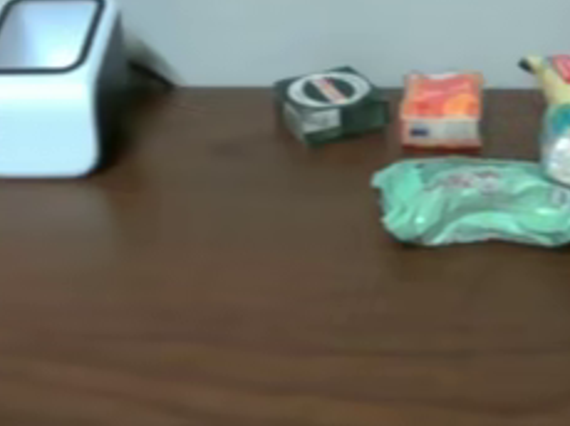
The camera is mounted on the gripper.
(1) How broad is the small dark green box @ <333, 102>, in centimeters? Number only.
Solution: 6.3
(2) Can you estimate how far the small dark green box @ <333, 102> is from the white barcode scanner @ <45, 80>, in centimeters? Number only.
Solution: 17.7
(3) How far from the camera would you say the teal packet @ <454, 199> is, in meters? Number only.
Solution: 0.411
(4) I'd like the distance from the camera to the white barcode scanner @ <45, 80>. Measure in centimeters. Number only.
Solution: 47.9
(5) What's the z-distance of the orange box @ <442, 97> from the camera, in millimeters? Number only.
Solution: 506
